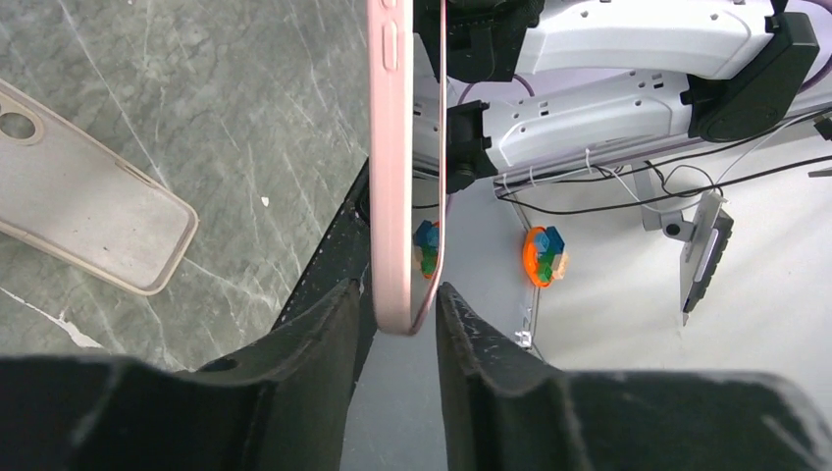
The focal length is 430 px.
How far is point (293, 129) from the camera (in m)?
0.439
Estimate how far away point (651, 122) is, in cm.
39.4
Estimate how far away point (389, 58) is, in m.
0.106
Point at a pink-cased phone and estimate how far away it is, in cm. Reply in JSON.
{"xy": [383, 24], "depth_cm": 10.4}
